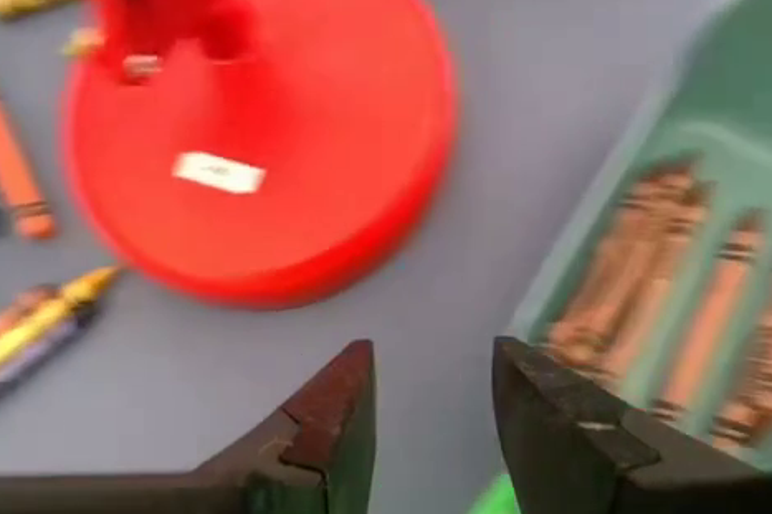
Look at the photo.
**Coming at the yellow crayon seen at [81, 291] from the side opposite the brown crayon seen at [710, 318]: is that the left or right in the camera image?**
left

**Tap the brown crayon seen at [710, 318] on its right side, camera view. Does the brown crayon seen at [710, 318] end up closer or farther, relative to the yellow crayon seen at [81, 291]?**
closer

